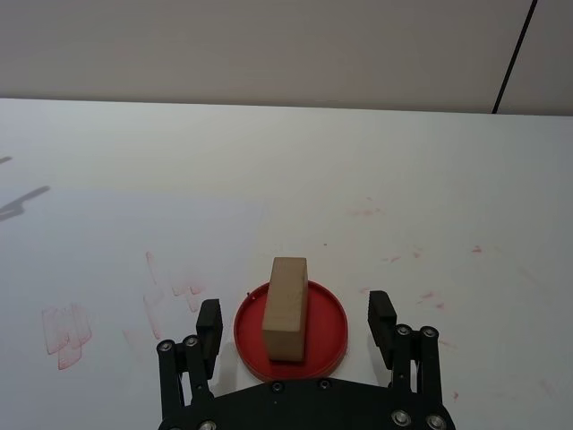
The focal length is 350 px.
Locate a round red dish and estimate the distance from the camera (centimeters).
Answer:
(246, 326), 21.0 centimeters

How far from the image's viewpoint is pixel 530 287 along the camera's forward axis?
23.9 centimetres

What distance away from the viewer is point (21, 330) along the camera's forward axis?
0.22 m

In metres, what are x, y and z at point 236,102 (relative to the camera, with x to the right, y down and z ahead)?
(-0.065, -0.142, 0.445)

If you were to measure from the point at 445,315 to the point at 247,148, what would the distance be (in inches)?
9.52

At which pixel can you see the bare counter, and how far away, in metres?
(402, 160), 0.346 metres

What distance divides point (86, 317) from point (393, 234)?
0.23 metres

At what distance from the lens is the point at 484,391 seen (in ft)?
0.62

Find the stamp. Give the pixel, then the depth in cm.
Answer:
[285,307], 18.1 cm

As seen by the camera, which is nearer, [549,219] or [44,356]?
[44,356]

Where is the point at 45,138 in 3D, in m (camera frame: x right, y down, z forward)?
(-0.268, -0.085, 0.384)

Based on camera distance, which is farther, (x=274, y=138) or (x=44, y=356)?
(x=274, y=138)

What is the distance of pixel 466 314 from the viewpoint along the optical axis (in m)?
0.23

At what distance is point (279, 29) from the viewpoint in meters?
0.38

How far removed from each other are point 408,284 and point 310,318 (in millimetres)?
77

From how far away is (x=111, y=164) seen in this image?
348mm

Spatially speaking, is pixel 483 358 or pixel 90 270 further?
pixel 90 270

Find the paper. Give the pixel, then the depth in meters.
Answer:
[115, 250], 0.269 meters

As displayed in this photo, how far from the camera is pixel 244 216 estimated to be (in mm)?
294

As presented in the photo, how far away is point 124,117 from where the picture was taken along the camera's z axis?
0.42m

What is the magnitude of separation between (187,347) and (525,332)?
202mm
